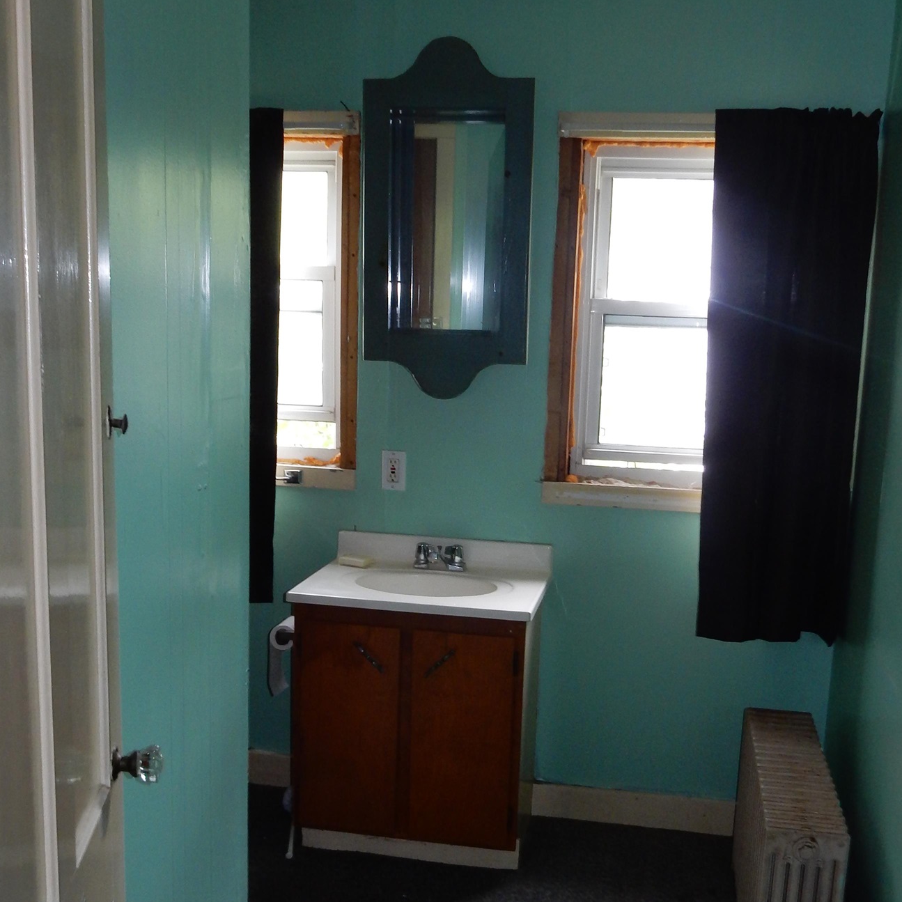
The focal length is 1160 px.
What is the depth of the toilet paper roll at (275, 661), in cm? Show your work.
Opposite edges: (284, 618), (275, 696)
True size ≈ 21.4 cm
Apparent size = √((284 - 275)² + (696 - 618)²) = 79 px
Depth = focal length · true size / apparent size = 1160 · 21.4 / 79 = 314.2 cm
